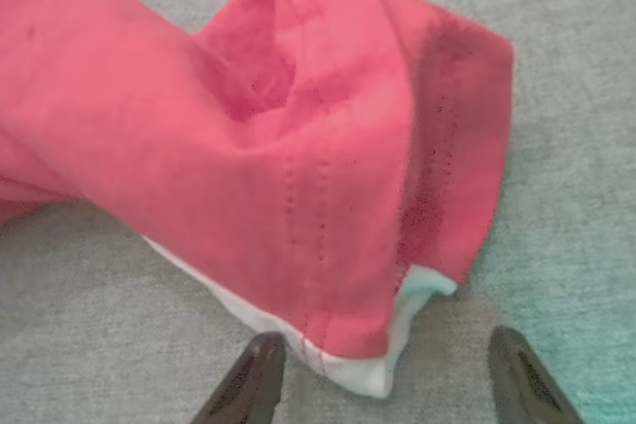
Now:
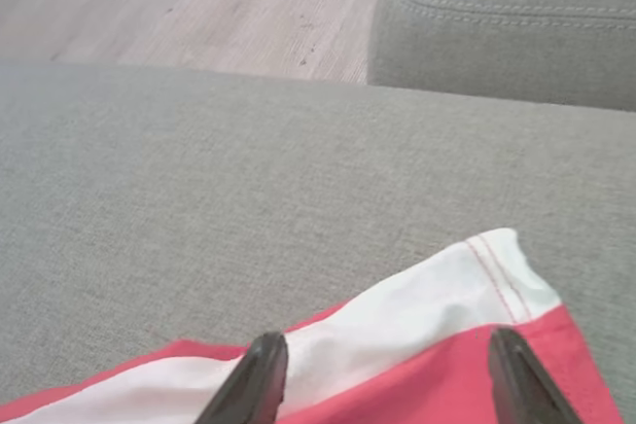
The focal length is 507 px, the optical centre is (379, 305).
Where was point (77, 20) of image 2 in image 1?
out of view
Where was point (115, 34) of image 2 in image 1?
out of view
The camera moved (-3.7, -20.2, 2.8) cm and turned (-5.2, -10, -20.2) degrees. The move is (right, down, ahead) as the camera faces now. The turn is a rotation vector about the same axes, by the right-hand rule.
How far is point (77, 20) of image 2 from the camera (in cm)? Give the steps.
Same point in image 1: out of view, so can't triangulate
Estimated depth ≈ 119.2 cm
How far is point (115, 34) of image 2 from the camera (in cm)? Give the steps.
Same point in image 1: out of view, so can't triangulate
Estimated depth ≈ 111.2 cm
